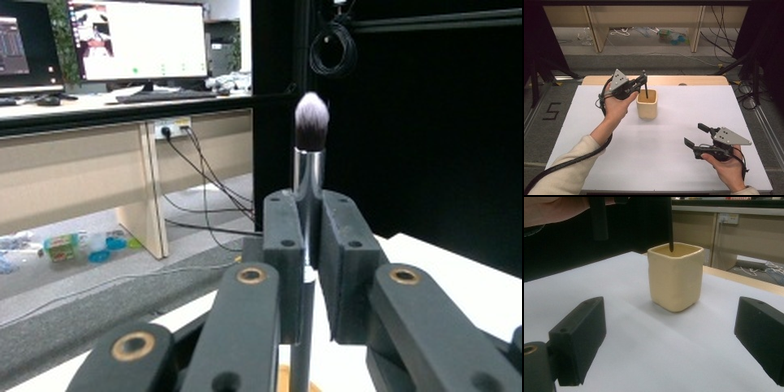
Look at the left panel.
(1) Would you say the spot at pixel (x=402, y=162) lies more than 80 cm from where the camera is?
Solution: yep
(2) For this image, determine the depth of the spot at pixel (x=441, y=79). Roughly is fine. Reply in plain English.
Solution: The spot at pixel (x=441, y=79) appears at a camera distance of 101 cm.
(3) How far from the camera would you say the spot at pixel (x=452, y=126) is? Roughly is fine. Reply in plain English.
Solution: The camera sees the spot at pixel (x=452, y=126) at a depth of 102 cm.
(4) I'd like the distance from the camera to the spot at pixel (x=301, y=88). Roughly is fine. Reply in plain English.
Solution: The distance between the lens and the spot at pixel (x=301, y=88) is 130 cm.
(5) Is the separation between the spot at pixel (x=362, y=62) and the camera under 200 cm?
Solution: yep
